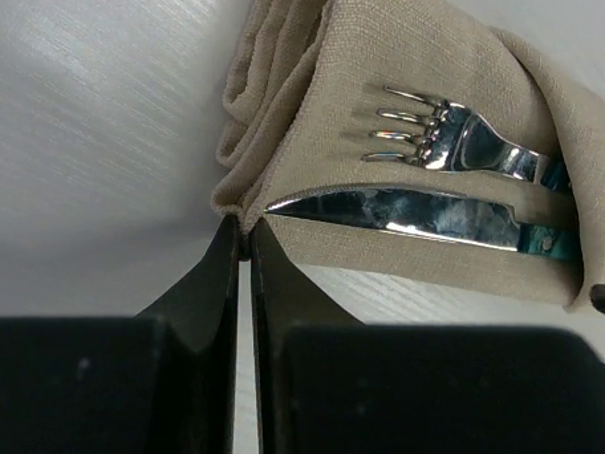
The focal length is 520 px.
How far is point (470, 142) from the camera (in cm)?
16.6
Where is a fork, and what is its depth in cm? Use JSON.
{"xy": [455, 140], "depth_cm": 16.3}
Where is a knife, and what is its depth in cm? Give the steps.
Location: (419, 213)
Edges: (423, 238), (431, 191)
Size in the image = √((431 − 423)² + (238 − 191)²) = 48 px
True size ≈ 1.6 cm
Distance = focal length × true size / size in the image = 520 × 1.6 / 48 = 17.3 cm
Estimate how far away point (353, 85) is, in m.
0.130
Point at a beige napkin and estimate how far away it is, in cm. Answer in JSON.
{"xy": [340, 27], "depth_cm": 11.7}
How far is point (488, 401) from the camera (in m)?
0.031
